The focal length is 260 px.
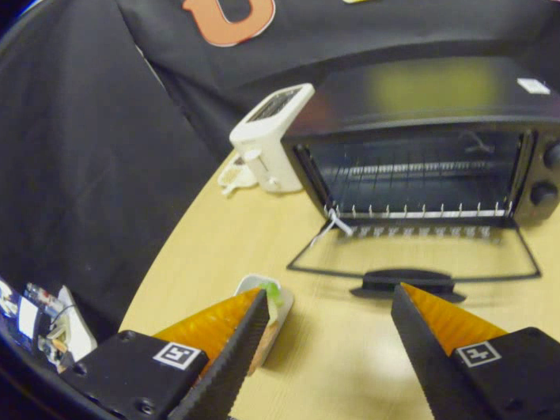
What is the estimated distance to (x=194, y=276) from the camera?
0.454 meters

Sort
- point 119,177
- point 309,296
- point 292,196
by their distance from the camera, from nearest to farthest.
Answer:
point 309,296, point 292,196, point 119,177

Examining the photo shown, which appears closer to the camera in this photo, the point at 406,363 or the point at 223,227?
the point at 406,363

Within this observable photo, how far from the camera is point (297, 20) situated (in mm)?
469

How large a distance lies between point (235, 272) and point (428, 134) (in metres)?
0.368

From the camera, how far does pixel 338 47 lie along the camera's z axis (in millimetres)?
495

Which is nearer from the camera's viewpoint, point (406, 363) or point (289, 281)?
point (406, 363)

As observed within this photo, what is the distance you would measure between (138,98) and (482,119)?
0.950m

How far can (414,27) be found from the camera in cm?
37.6

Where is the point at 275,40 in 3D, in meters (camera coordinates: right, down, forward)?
(-0.040, -0.507, 0.532)

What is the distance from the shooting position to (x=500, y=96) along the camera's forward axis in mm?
158

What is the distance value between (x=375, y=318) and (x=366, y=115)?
26.5 centimetres

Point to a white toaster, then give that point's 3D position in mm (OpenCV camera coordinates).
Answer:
(270, 137), at (-18, -129, 384)

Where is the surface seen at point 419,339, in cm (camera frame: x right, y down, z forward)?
(5.6, 6.7, 8.5)

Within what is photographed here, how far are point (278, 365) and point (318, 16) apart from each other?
798mm

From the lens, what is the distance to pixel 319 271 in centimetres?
32.1

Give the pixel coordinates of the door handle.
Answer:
(413,277)

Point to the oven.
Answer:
(436, 141)

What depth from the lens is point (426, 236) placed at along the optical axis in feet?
0.993

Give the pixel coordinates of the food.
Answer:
(274, 309)

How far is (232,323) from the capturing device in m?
0.109
